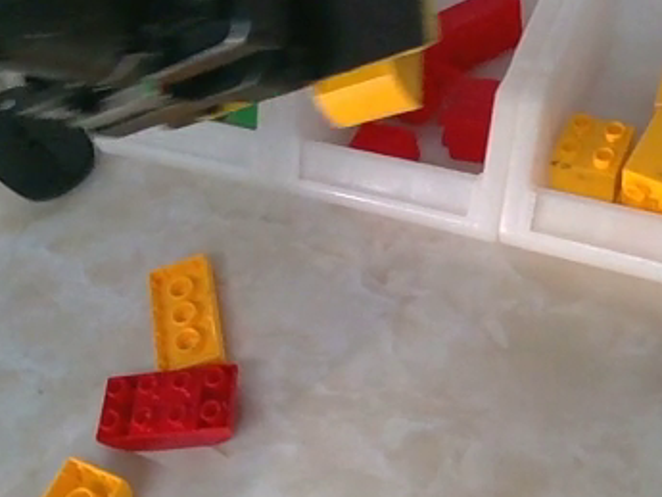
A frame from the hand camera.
- What's the z-distance of point (146, 64) from the camera? Give it in m.
= 0.170
- Determine whether point (622, 448) or the brick at (371, 94) is closer to the camera.
= brick at (371, 94)
- Which is farther from the spot the photo was taken from, point (580, 451) or point (183, 71)?
= point (580, 451)
- how far away is the loose bricks at (167, 403) from the camera in this shot
Give it in m.
= 0.350
- what depth is point (421, 181) at
Give it in m.
= 0.355
